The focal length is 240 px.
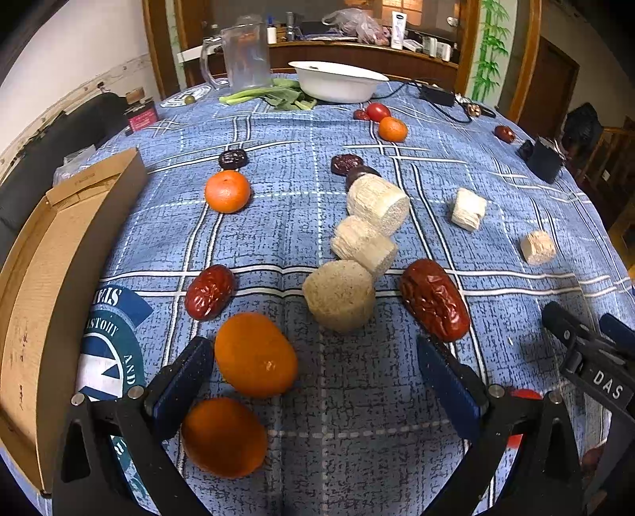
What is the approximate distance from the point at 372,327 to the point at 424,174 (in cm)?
14.2

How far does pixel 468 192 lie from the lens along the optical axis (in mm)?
144

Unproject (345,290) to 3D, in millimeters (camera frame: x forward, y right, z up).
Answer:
(105, 13, -10)

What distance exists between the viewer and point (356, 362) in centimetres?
10.8

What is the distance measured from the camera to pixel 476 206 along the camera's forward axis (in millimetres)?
139

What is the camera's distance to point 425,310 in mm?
107

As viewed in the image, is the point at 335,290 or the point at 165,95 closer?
the point at 335,290

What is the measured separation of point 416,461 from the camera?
0.08m

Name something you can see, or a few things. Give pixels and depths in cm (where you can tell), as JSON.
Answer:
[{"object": "smaller red date", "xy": [209, 292], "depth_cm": 11.2}, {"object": "white bowl", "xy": [335, 80], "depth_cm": 25.6}, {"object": "glass jug", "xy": [244, 60]}, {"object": "tomato", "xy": [377, 111], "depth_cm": 24.5}, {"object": "open cardboard box", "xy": [44, 278]}, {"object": "beige chunk", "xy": [340, 295], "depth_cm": 10.4}]

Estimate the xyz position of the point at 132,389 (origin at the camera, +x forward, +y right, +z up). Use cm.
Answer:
(6.0, -6.6, -4.4)

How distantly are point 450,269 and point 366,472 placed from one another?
124 millimetres

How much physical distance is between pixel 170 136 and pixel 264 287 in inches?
9.85

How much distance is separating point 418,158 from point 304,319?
0.634 feet

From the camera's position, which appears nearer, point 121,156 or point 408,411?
point 408,411

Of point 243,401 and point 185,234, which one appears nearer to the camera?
point 243,401

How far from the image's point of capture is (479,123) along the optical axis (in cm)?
32.4

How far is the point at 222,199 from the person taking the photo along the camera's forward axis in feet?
0.50

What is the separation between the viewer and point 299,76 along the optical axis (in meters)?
0.28
